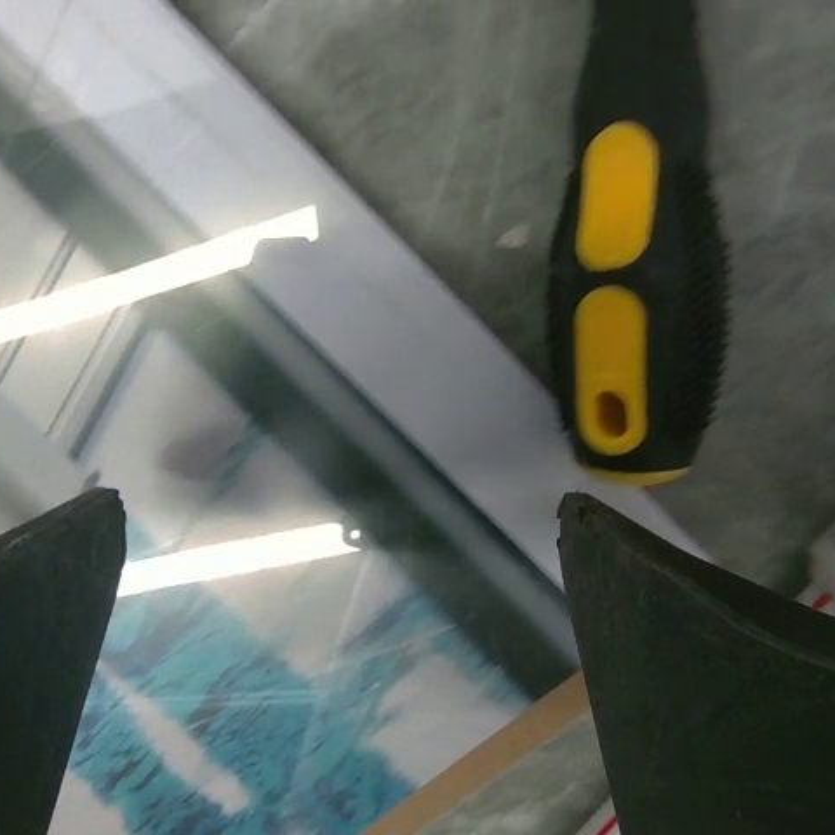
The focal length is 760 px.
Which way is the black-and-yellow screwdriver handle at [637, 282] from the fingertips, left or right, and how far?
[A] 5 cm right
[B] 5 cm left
[A]
